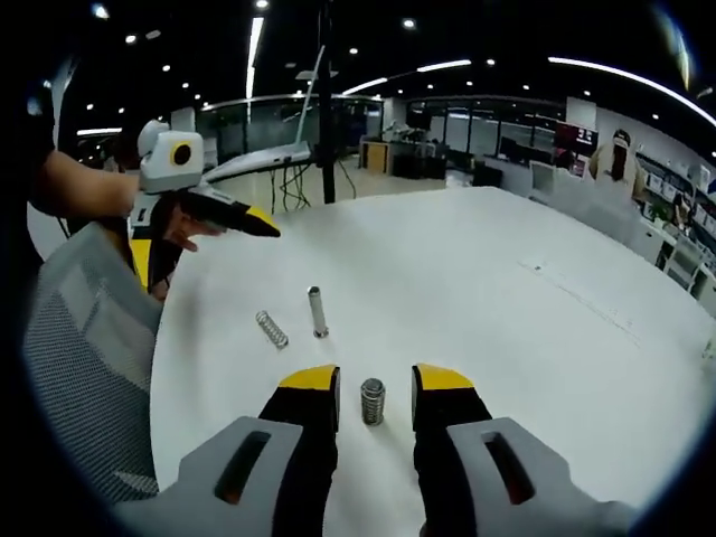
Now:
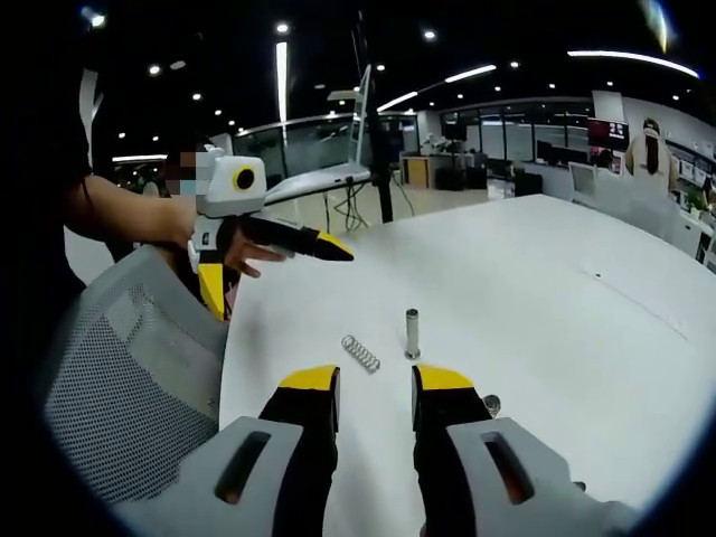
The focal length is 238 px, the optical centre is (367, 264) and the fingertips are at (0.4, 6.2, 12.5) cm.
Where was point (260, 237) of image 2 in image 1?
[196, 212]
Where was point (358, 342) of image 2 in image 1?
[271, 319]
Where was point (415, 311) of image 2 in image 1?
[317, 289]
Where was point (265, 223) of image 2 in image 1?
[201, 198]
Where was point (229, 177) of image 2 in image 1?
[168, 152]
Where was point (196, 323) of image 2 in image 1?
[132, 298]
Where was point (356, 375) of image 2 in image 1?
[267, 351]
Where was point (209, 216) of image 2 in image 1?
[148, 192]
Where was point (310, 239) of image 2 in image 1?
[240, 214]
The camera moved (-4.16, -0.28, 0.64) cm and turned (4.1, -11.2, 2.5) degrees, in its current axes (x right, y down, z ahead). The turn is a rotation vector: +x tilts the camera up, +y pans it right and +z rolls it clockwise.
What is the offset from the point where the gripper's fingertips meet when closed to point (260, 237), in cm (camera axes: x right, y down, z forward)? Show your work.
Same point in image 1: (196, 212)
Lens distortion: too large to triangulate
Depth by eye ~ 24.3 cm
Right of the camera ~ -11.9 cm
Down from the camera ~ -3.0 cm
Offset = (right, down, depth) - fingertips = (-11.9, -3.0, 24.3) - (0.4, 6.2, 12.5) = (-12.3, -9.2, 11.8) cm
Between the fingers? no
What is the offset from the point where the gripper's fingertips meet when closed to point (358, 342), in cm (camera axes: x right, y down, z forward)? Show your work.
Same point in image 1: (271, 319)
Lens distortion: too large to triangulate
Depth by eye ~ 24.8 cm
Right of the camera ~ -1.0 cm
Down from the camera ~ 8.5 cm
Offset = (right, down, depth) - fingertips = (-1.0, 8.5, 24.8) - (0.4, 6.2, 12.5) = (-1.4, 2.3, 12.3) cm
Between the fingers? no
